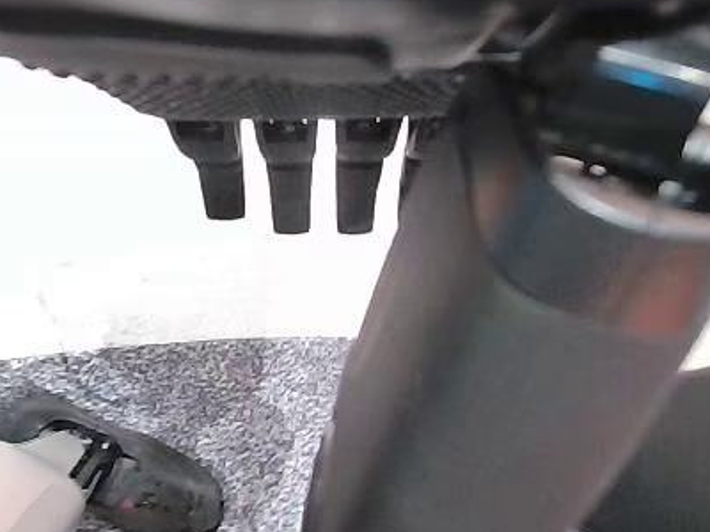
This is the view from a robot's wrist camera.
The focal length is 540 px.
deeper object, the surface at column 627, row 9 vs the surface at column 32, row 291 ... The surface at column 32, row 291.
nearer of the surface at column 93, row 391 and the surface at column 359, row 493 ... The surface at column 359, row 493.
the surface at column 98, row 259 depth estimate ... 48.6 centimeters.
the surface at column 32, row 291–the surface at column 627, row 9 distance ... 52.1 centimeters.
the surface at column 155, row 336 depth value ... 48.6 centimeters.
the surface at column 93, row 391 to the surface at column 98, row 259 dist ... 11.8 centimeters.
